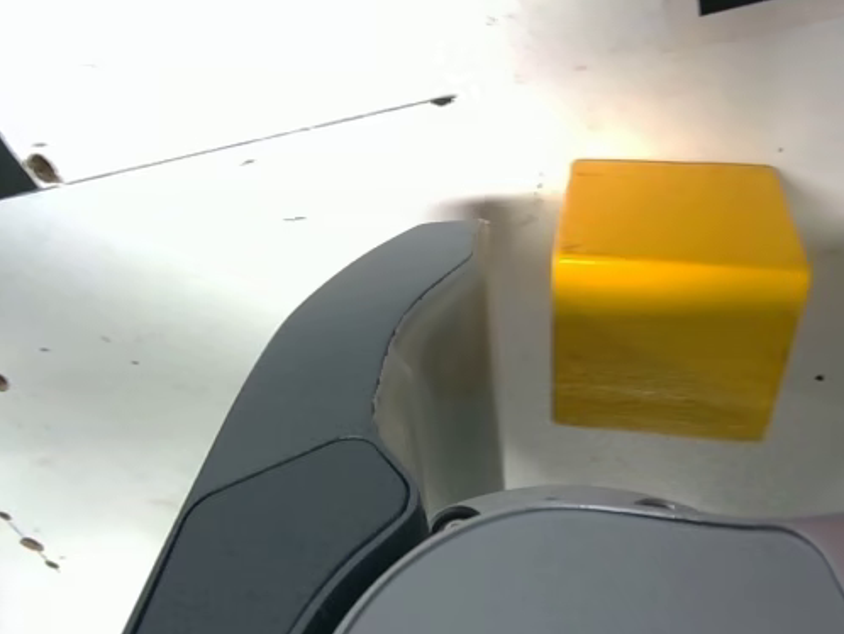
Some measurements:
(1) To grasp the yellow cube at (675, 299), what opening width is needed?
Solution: 0.041 m
